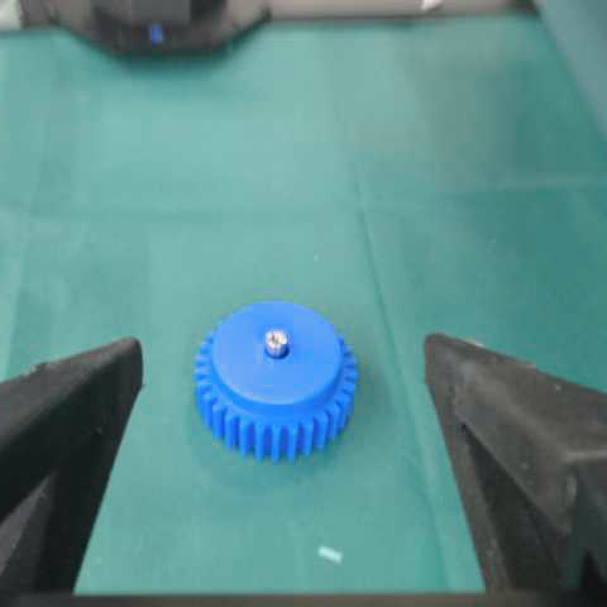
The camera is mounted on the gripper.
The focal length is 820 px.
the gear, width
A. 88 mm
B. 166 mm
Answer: A
